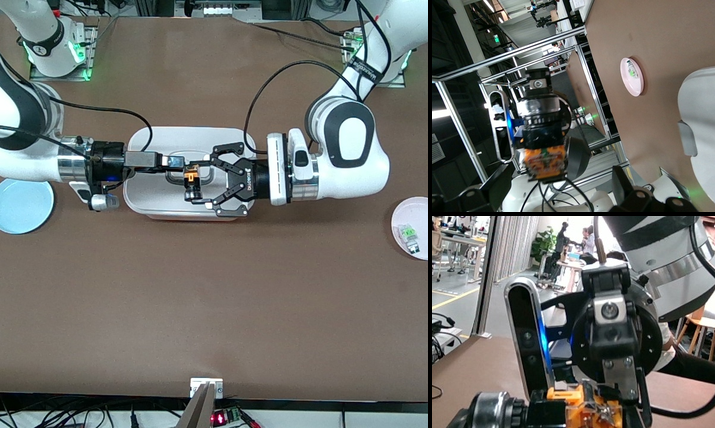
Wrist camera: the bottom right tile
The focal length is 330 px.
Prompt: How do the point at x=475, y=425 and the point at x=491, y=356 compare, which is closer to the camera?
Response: the point at x=475, y=425

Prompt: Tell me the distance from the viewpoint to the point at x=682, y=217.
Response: ~32.8 cm

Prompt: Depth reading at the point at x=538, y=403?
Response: ~14.6 cm

